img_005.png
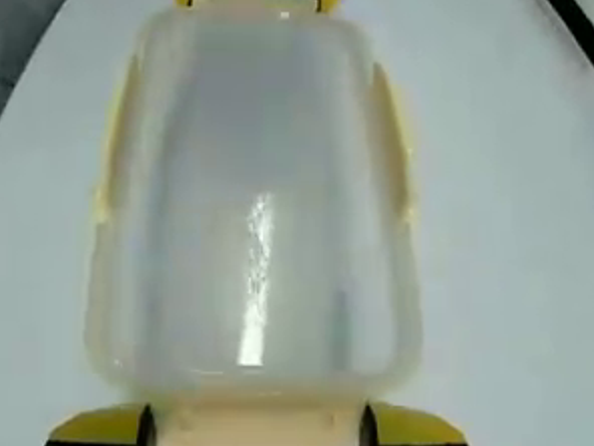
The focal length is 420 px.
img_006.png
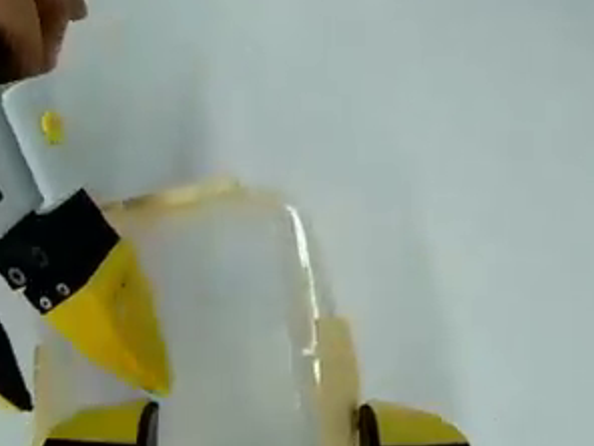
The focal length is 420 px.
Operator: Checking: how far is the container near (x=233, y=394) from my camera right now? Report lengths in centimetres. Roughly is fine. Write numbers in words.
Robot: nineteen centimetres
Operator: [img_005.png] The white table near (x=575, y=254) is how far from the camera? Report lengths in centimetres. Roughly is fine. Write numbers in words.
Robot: twenty-seven centimetres
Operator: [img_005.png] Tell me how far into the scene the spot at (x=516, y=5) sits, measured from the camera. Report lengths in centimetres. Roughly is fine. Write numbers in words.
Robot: thirty-nine centimetres
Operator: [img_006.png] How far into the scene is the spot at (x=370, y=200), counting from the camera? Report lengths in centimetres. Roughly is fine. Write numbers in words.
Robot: twenty-three centimetres
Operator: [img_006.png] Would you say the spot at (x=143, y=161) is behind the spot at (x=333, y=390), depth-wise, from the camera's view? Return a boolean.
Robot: true
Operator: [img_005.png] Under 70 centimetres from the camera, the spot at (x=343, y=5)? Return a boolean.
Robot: true
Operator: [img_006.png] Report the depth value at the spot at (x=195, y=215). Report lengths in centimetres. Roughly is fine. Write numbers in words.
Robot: twenty-four centimetres
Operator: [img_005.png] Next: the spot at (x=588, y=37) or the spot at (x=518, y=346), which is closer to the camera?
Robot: the spot at (x=518, y=346)
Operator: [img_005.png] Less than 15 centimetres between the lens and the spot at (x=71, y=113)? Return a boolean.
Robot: false
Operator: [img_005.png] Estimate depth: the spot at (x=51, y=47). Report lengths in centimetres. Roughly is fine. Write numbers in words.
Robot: twenty-eight centimetres
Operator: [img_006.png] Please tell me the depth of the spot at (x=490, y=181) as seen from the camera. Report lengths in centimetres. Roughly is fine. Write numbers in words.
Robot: twenty-two centimetres
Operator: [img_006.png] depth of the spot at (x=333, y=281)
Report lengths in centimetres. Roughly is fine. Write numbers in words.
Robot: twenty-one centimetres
